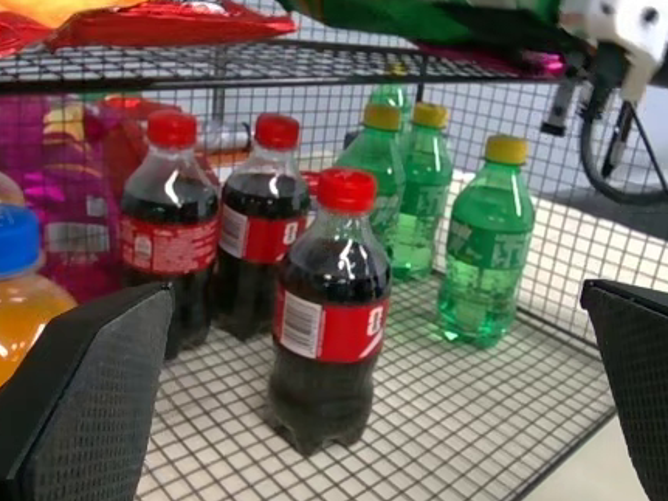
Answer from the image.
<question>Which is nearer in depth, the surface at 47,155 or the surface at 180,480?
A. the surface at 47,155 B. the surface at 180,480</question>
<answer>B</answer>
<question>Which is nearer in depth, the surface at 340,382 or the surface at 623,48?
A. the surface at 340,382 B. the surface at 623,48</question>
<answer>B</answer>
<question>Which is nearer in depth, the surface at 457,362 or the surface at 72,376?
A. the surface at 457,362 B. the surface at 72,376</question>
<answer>B</answer>
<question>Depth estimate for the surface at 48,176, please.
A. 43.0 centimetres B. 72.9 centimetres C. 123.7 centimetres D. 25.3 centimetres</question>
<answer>A</answer>
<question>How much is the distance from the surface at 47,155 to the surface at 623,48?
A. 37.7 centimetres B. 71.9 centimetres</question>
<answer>A</answer>
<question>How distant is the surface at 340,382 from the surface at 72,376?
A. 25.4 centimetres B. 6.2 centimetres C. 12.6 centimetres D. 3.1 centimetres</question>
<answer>A</answer>
